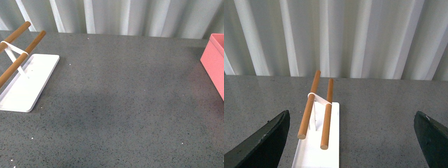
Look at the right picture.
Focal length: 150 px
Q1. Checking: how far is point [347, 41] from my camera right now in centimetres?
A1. roughly 63.8 centimetres

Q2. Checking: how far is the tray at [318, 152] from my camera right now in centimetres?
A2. roughly 37.8 centimetres

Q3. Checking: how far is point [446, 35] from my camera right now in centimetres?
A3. roughly 59.3 centimetres

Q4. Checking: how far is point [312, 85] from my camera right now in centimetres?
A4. roughly 38.9 centimetres

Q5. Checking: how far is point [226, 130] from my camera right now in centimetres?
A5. roughly 42.7 centimetres

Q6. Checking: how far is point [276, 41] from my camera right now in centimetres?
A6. roughly 64.5 centimetres

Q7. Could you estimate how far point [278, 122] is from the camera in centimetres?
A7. roughly 8.4 centimetres

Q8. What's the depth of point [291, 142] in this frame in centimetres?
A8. roughly 40.3 centimetres

